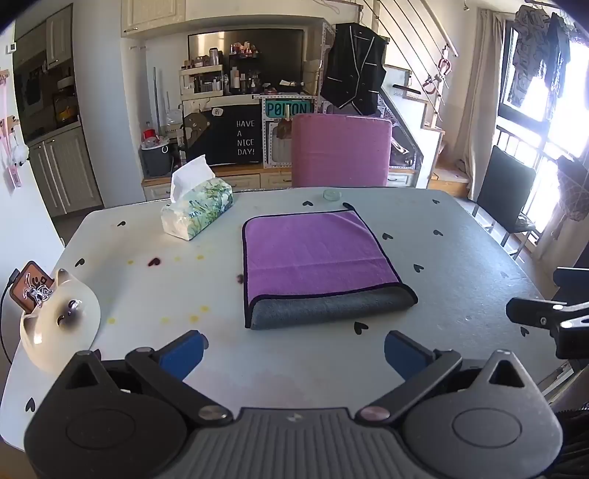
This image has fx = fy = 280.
### Need to know the nearer one: the pink chair at <340, 151> or the white table at <459, 258>. Answer in JSON.
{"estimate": "white table"}

### camera to the tissue box at <198, 210> longer than camera to the black chair at <507, 188>? Answer in JSON.
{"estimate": false}

### Distance to the purple towel at <316, 254> exceeds distance to the white cat-shaped holder at <62, 320> by how much (centimeters)? Answer in JSON.
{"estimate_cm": 25.3}

### What's the as-the-crow-flies distance from the tissue box at <198, 210> to the purple towel at <316, 254> (centimeters)? Answer in JSON.
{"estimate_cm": 27.2}

### How far does the camera sit from the spot at pixel <505, 292> (centimeters)? Answer in JSON.
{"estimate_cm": 49.0}

